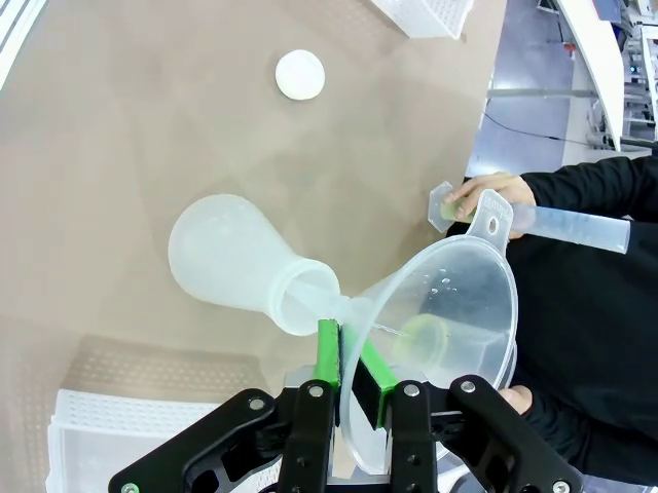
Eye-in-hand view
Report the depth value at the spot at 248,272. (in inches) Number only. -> 9.5
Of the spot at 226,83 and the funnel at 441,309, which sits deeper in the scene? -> spot at 226,83
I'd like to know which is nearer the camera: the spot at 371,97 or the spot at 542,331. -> spot at 371,97
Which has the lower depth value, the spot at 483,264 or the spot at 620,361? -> spot at 483,264
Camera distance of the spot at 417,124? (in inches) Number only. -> 19.2
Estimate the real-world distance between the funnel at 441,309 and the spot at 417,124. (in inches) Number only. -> 14.2
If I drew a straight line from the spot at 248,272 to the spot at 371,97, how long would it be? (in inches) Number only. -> 11.7
